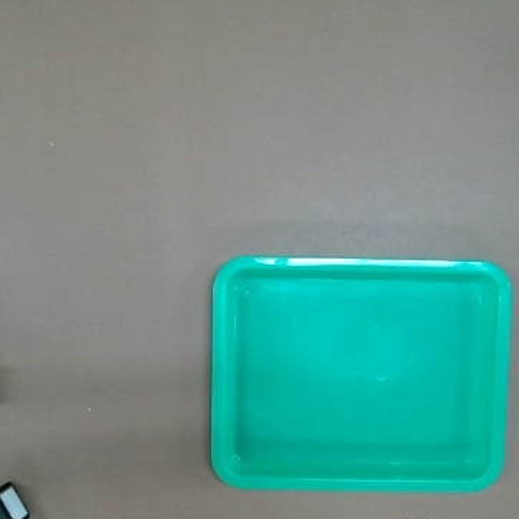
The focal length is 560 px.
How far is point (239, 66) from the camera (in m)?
0.623
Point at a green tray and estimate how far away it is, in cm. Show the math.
Pixel: (358, 371)
Opposite edges: (213, 372), (506, 377)
Size in pixels = sqrt((506 - 213)**2 + (377 - 372)**2) = 293 px
True size ~ 33.1 cm
Depth = focal length * true size / size in pixels = 560 * 33.1 / 293 = 63.3 cm
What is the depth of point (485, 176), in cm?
63.0
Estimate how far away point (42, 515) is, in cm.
66.5
